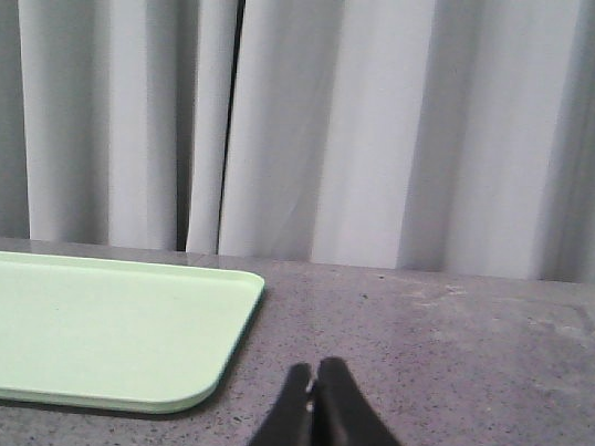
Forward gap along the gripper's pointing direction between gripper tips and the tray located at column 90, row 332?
Around 11.6 in forward.
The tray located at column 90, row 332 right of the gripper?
No
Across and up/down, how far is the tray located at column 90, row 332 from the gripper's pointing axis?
It's 7.3 in left and 5.7 in down in the gripper's frame.
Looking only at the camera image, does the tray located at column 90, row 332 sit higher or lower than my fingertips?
In the camera image, the tray located at column 90, row 332 appears higher than the fingertips.
